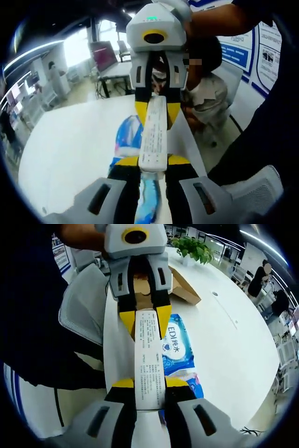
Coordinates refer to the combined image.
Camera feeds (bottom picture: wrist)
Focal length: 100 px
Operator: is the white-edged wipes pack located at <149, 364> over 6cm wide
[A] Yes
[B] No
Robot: [B] No
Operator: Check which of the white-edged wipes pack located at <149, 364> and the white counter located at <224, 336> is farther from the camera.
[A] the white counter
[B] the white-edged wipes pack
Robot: [A] the white counter
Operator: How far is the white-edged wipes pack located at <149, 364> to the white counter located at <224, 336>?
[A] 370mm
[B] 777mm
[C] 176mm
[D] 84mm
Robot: [A] 370mm
